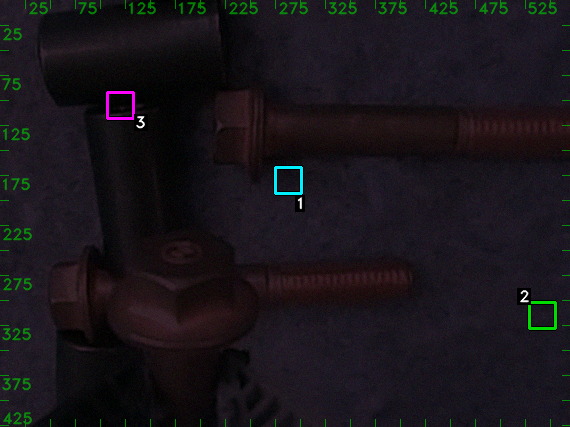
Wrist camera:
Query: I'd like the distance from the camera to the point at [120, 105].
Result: 154mm.
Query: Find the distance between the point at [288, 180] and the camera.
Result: 169mm.
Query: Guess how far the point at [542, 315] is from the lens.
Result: 177mm.
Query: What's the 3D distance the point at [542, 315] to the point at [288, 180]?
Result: 61mm.
